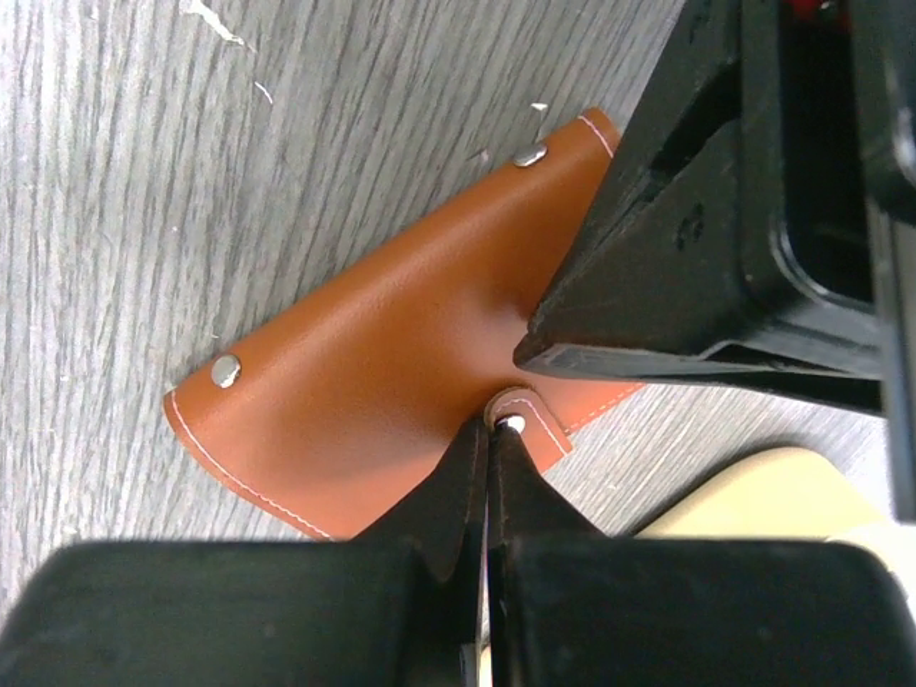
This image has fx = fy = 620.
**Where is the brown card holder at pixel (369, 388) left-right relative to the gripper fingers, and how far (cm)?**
2.4 to the left

